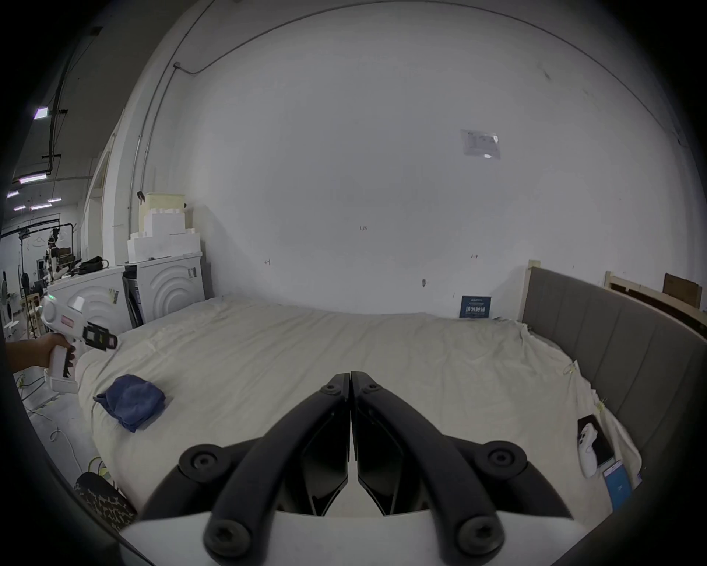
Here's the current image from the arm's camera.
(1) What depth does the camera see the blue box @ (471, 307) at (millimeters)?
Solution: 1047
